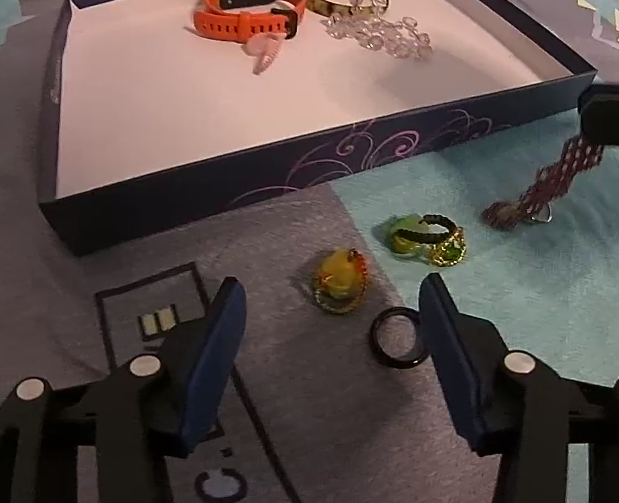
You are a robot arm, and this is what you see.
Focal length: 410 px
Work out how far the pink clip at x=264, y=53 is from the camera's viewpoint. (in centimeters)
It's roughly 20.9 centimeters from the lens.

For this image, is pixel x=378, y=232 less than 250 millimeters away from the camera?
Yes

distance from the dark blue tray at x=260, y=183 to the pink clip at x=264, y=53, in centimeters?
Just about 10.3 centimeters.

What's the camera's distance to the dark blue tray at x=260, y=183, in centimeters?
Its depth is about 15.1 centimeters.

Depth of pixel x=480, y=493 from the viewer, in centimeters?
I'd say 10.9 centimeters.

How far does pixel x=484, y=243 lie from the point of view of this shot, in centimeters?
Depth: 16.1 centimeters.

